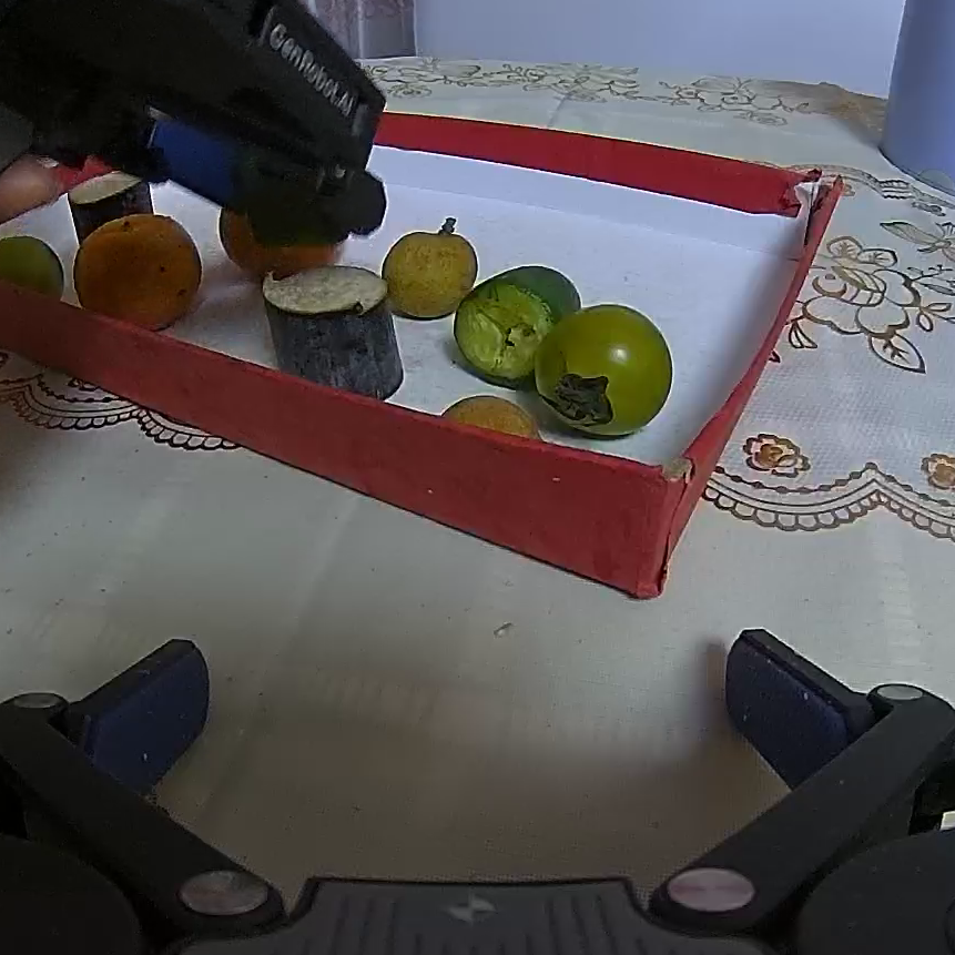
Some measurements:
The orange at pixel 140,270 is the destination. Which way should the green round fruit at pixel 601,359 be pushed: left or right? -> left
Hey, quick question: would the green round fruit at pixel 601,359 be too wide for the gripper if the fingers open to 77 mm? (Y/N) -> N
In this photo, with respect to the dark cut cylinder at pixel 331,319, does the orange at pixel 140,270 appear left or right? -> left
